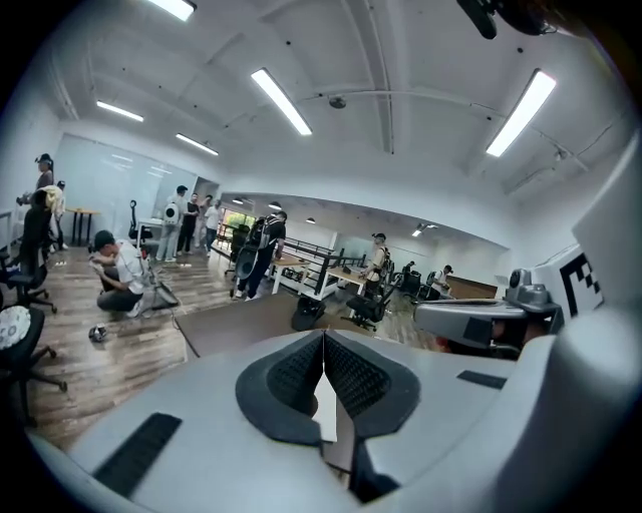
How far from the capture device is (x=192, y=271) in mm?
2518

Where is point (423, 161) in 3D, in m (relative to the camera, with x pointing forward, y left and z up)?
(2.345, -1.955, 1.834)

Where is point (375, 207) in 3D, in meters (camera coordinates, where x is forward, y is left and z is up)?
(2.722, -0.998, 0.914)

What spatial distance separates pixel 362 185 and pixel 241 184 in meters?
3.747

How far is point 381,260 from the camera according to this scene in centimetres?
273.9

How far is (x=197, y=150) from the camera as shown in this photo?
323.9cm

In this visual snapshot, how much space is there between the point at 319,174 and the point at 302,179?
0.442 m

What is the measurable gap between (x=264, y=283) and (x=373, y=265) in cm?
240.2

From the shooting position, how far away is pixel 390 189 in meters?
2.618

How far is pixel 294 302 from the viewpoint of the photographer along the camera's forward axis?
3.525 ft

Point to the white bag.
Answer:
[327, 407]

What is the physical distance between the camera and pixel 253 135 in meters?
3.276

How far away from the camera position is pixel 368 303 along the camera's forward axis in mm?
2195

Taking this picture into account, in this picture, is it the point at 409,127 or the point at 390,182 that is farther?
the point at 390,182

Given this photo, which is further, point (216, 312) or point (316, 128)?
point (316, 128)

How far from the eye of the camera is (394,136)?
83.48 inches

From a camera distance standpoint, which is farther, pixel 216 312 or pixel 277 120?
pixel 277 120

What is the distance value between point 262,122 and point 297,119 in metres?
1.962
